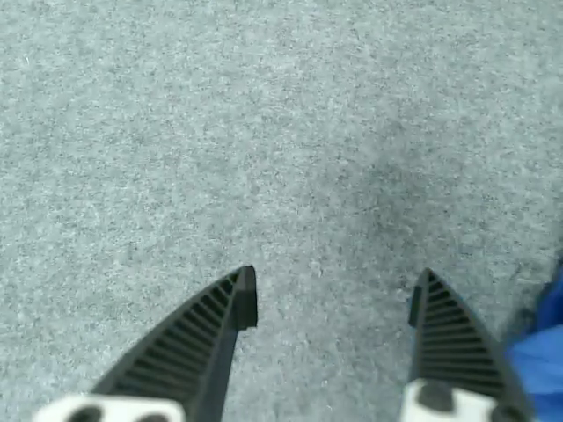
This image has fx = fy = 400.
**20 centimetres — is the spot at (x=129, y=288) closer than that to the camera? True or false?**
false

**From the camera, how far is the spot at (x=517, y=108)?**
34.4 centimetres

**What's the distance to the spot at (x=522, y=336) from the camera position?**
30.2 centimetres

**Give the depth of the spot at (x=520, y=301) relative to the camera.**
30.8 centimetres

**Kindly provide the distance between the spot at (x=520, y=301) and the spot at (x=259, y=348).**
20.5 centimetres

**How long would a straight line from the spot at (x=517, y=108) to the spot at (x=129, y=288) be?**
36.0 centimetres

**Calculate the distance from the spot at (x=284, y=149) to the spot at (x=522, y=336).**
23.6 centimetres

